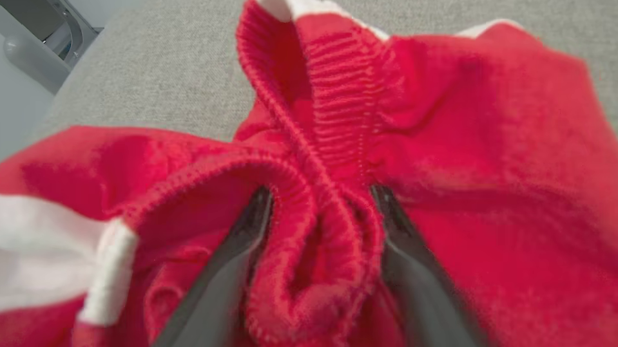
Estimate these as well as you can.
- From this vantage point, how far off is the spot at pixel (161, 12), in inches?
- 7.8 inches
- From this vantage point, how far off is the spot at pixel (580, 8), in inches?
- 4.7 inches
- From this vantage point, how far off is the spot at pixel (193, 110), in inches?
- 5.9 inches
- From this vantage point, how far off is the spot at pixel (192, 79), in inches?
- 6.3 inches
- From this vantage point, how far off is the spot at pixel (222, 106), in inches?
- 5.7 inches
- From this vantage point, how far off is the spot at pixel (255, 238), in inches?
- 3.3 inches
